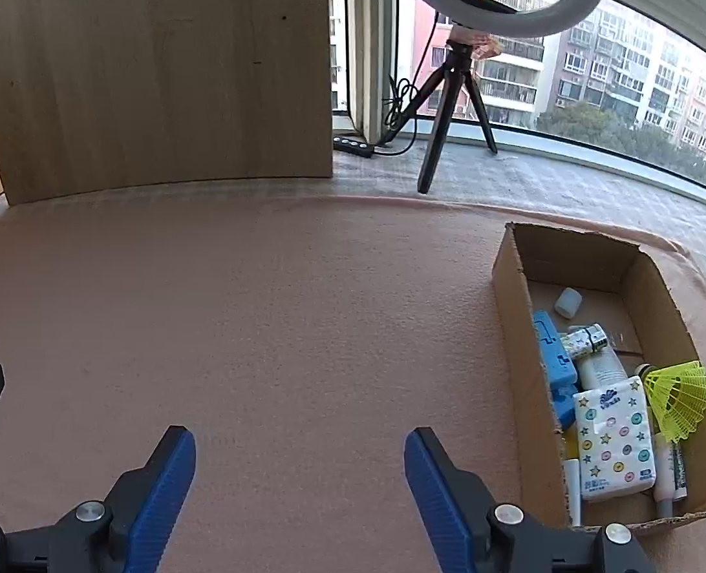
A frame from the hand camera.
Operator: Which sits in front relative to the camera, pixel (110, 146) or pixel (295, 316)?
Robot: Pixel (295, 316).
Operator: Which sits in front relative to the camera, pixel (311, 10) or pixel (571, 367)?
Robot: Pixel (571, 367).
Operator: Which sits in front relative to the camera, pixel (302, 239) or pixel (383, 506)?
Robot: Pixel (383, 506).
